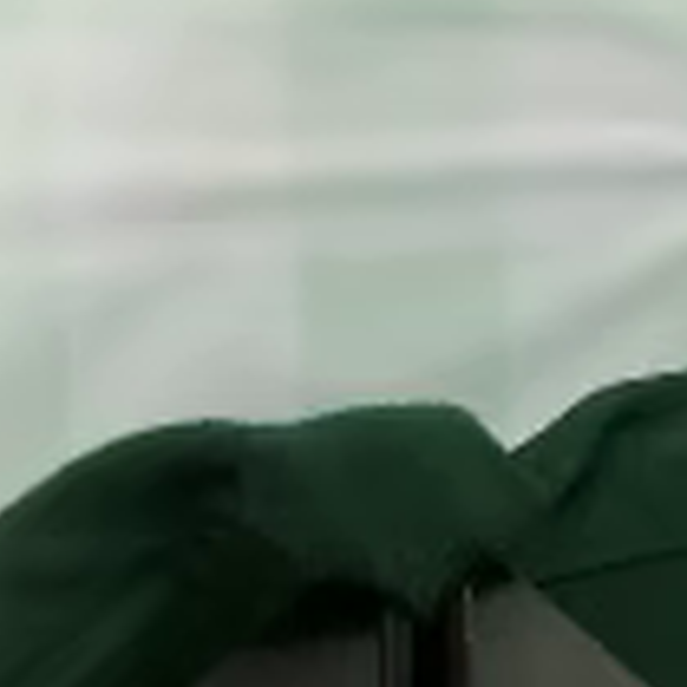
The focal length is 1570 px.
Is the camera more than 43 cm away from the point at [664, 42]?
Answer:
nope
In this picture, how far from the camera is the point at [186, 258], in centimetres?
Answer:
~27.1 cm
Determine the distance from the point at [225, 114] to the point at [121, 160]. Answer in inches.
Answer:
~0.8 in
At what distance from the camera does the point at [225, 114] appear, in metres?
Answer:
~0.270 m
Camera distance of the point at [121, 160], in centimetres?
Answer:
~26.6 cm
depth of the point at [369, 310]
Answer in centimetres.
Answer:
~28.2 cm
